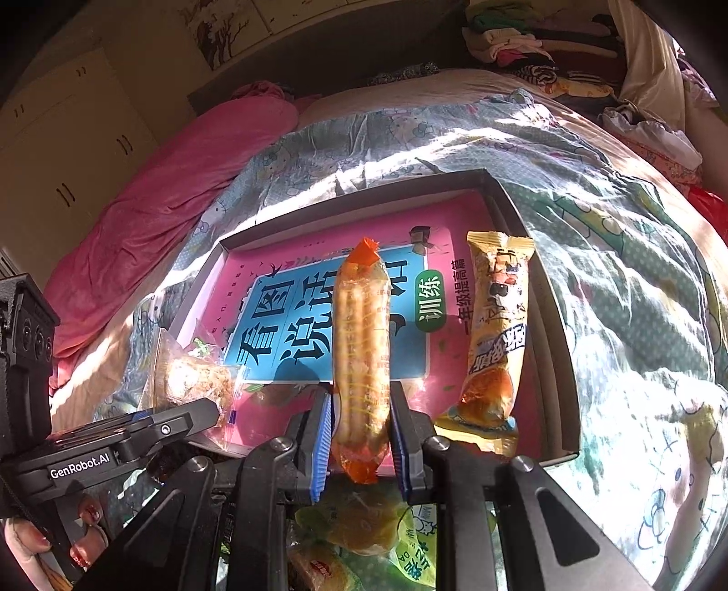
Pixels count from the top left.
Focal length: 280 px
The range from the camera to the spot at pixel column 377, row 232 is 23.8 centimetres.
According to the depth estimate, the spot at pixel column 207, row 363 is 17.8 centimetres from the camera.
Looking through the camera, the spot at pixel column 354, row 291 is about 11.5 centimetres away.
